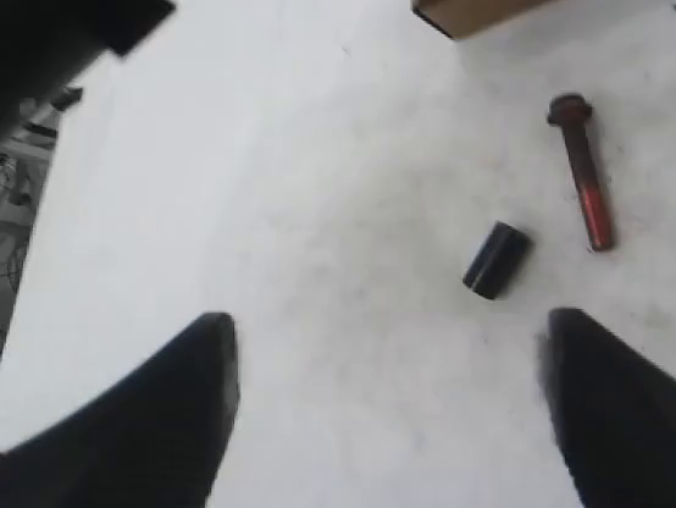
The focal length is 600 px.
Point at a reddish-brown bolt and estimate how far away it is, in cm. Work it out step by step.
Pixel: (570, 111)
Endpoints: (566, 94), (593, 249)
Apparent span = sqrt((593 - 566)^2 + (249 - 94)^2) = 157 px
Actual span ≈ 7.0 cm
Depth = focal length * actual span / apparent span = 600 * 7.0 / 157 = 26.8 cm
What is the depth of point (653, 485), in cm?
7.9
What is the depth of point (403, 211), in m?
0.334
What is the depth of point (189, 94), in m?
0.540
